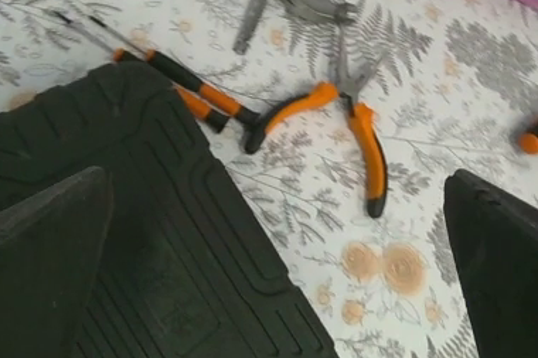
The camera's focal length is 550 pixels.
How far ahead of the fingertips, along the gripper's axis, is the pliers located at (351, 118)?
0.204 m
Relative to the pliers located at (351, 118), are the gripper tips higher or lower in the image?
Lower
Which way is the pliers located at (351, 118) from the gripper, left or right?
Right
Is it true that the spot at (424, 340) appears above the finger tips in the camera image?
No
